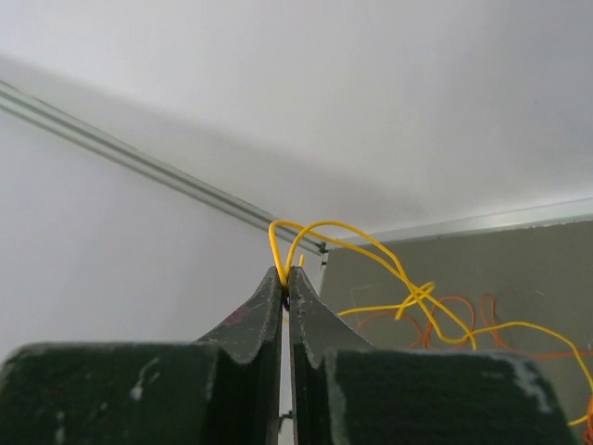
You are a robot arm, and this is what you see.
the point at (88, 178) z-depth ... 60.9 centimetres
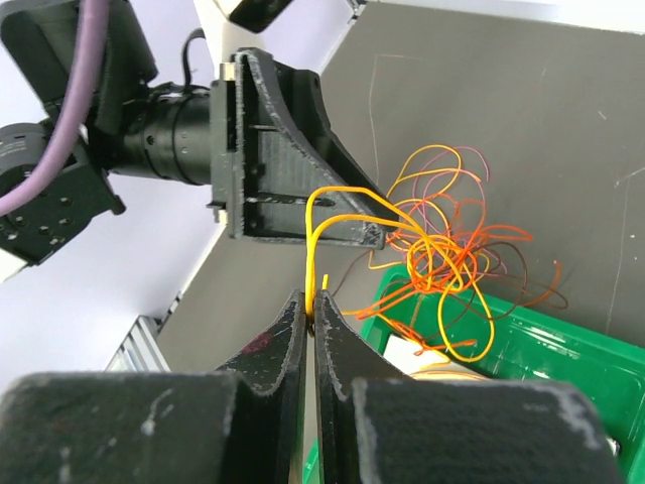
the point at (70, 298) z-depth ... 67.0 centimetres
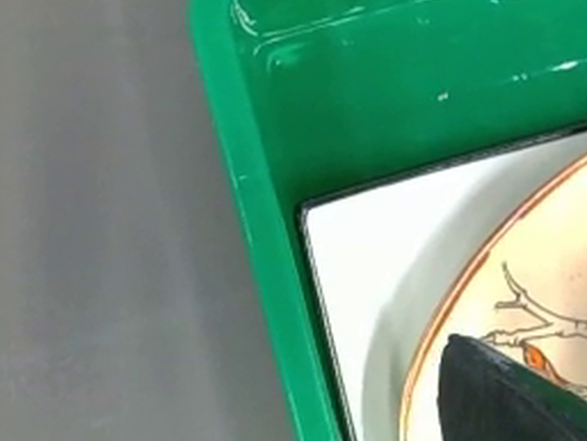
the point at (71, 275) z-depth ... 29.9 centimetres
